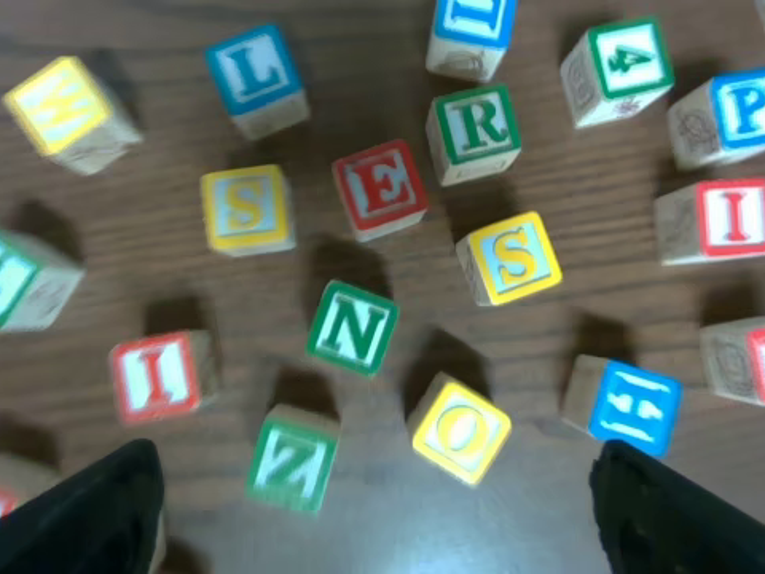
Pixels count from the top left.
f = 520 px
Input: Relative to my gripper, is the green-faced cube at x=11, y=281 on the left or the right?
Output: Left.
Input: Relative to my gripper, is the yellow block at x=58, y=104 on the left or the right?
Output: Left.
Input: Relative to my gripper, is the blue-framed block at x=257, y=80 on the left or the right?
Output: Left.
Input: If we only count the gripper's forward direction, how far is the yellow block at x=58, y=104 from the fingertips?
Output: 14.1 centimetres.
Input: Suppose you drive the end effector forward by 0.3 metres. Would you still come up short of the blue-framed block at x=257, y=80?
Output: No.
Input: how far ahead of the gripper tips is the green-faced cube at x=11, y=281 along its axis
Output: 10.7 centimetres.
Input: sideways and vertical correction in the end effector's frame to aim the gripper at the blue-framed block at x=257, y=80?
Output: Left 4.5 centimetres, up 5.6 centimetres.
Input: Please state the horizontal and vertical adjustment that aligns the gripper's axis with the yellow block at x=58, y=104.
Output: Left 12.2 centimetres, up 4.8 centimetres.
